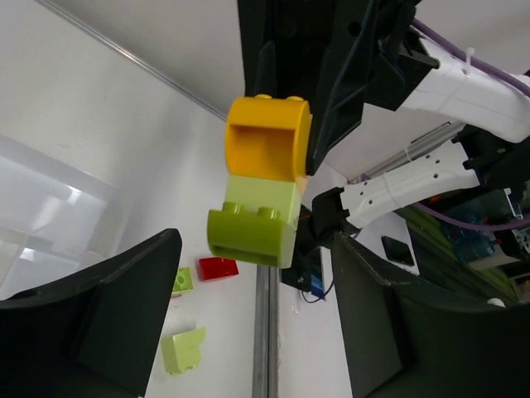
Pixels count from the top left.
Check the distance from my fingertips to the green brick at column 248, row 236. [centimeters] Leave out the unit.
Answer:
1.8
